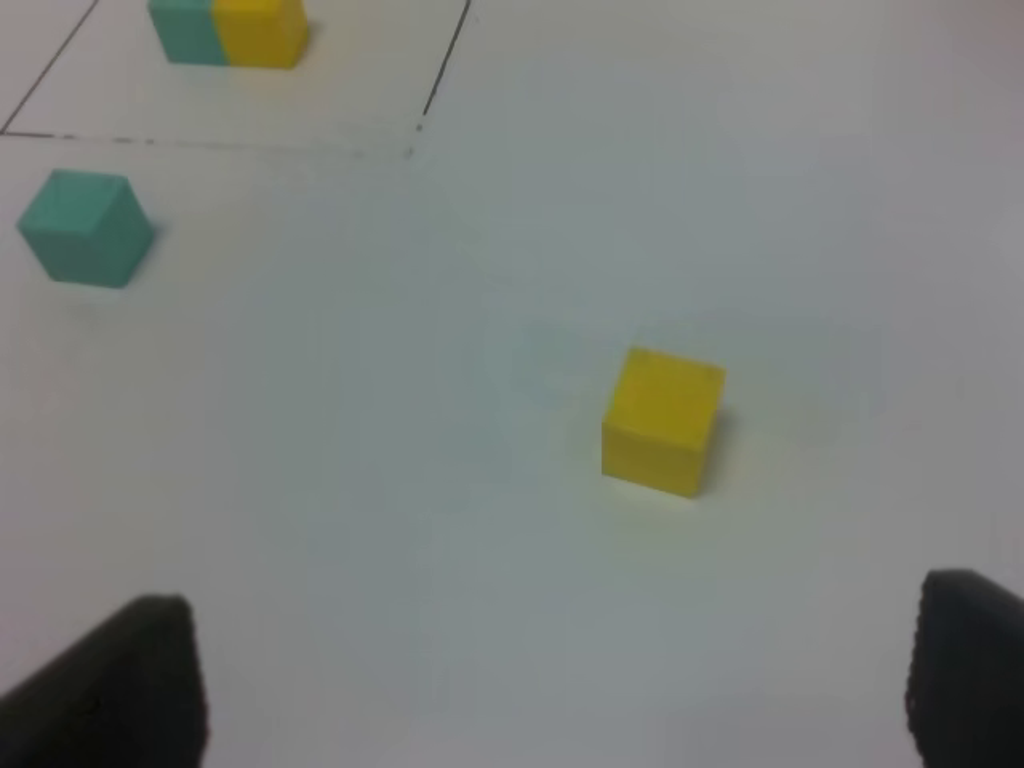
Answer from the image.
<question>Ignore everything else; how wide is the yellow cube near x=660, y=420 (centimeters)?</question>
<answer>4.0 centimeters.</answer>
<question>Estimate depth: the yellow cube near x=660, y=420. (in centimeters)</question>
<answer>37.2 centimeters.</answer>
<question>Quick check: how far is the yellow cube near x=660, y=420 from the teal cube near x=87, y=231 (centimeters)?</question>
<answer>27.9 centimeters.</answer>
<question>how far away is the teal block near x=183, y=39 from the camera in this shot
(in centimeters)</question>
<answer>57.5 centimeters.</answer>
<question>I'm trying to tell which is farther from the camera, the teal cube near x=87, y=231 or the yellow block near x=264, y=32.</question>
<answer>The yellow block.</answer>
